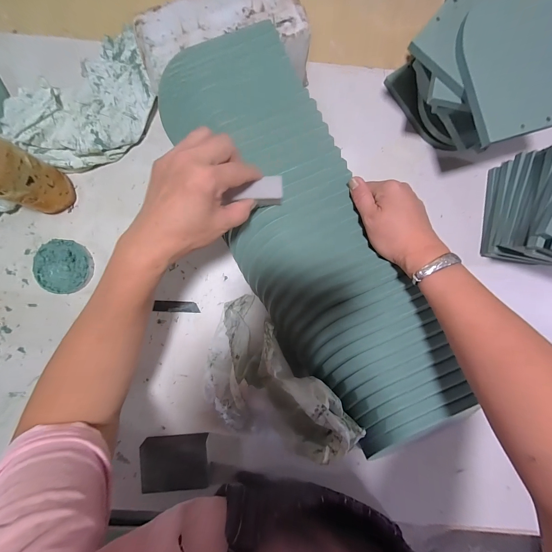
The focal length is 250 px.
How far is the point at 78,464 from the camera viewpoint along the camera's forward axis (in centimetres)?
20.4

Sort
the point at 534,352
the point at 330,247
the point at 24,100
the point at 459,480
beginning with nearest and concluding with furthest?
the point at 534,352 < the point at 330,247 < the point at 24,100 < the point at 459,480

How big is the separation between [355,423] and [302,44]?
1.639 feet

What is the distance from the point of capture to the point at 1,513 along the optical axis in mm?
162

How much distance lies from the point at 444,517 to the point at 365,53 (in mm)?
778

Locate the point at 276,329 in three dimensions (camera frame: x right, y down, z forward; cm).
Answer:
(0.1, 7.2, 33.3)

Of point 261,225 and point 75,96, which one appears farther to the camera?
point 75,96

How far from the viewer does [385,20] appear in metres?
0.422

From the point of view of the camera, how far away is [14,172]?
299 millimetres

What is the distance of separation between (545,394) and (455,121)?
348 mm

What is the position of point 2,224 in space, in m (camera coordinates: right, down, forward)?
(-0.438, -0.083, 0.394)

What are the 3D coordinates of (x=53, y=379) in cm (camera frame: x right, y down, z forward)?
(-20.5, 9.5, 22.6)

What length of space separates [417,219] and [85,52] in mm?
561

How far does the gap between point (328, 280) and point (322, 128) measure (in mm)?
183

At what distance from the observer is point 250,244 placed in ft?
0.995

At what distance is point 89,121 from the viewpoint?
14.32 inches

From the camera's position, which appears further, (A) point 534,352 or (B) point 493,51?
(B) point 493,51

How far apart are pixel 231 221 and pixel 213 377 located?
0.252m

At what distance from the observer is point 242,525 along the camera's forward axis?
0.681 ft

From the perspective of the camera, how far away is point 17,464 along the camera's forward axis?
0.191 metres

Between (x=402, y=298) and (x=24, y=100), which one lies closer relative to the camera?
(x=402, y=298)

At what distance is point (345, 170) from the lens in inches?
11.68

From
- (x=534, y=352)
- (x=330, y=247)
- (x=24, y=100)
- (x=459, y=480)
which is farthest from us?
(x=459, y=480)
